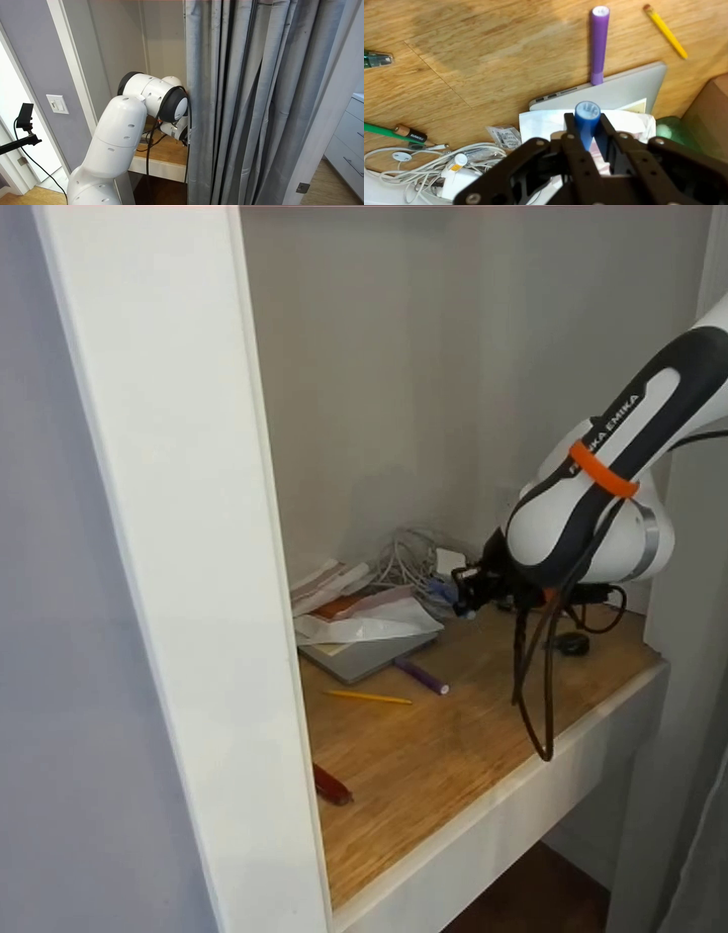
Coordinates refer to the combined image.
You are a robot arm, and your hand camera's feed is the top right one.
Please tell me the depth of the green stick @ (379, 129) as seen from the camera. 31.1cm.
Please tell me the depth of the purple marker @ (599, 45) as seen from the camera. 24.7cm.
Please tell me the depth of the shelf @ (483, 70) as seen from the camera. 26.4cm.
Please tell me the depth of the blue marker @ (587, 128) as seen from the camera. 15.3cm.
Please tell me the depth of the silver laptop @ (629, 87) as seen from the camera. 33.4cm.
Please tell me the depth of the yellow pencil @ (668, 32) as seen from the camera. 26.6cm.
